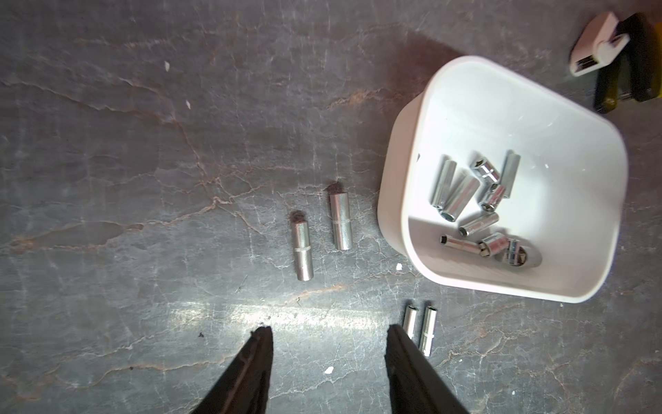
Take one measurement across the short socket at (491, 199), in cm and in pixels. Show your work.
Physical span ≈ 3.2 cm
Opposite edges: (484, 210), (501, 185)
Span in pixels = sqrt((501 - 484)^2 + (210 - 185)^2) = 30 px
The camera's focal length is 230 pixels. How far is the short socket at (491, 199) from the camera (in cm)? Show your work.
Depth = focal length * physical span / span in pixels = 230 * 3.2 / 30 = 24.5 cm
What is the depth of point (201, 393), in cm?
19.3
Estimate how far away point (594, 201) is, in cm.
24.6
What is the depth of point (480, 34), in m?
0.25
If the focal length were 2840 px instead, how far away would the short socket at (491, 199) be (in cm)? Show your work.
Depth = focal length * physical span / span in pixels = 2840 * 3.2 / 30 = 302.9 cm
